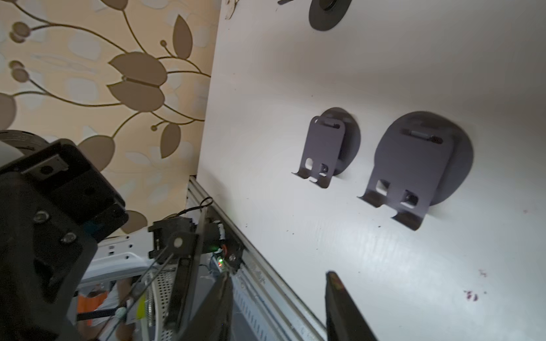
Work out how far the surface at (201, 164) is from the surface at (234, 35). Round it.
Somewhere around 37 centimetres.
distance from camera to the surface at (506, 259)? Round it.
Estimated at 17 centimetres.
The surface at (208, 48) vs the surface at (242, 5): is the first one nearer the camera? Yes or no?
No
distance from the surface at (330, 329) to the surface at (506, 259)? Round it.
Just about 17 centimetres.
